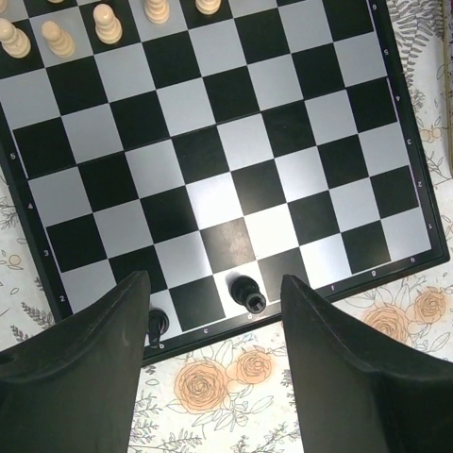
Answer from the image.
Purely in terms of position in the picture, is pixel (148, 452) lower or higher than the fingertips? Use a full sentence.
In the picture, pixel (148, 452) appears lower than the fingertips.

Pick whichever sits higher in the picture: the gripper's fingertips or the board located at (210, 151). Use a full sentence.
In the picture, the board located at (210, 151) appears higher than the gripper's fingertips.

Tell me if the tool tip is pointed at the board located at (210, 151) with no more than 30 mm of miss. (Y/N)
N

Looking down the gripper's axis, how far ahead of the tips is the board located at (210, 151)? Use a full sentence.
Along the gripper's pointing direction, the board located at (210, 151) lies ahead of the fingertips by 13 cm.

